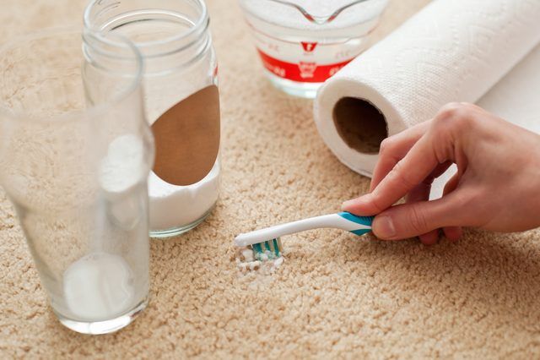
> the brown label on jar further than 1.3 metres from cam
no
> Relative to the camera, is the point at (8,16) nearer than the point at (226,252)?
no
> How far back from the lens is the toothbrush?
0.680 metres
